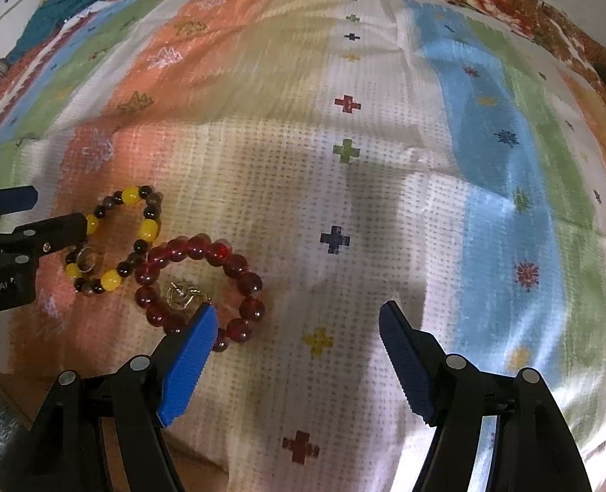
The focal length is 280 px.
<question>Distance of the spot at pixel (x=403, y=53) from the lens?
1) 22 cm
2) 38 cm</question>
<answer>1</answer>
<question>distance camera the spot at pixel (x=488, y=275)
1) 15 cm
2) 8 cm</question>
<answer>1</answer>
<question>Quick one: how much further out is the spot at pixel (x=449, y=135) than the spot at pixel (x=376, y=281)?
1) 7 cm
2) 4 cm</question>
<answer>2</answer>
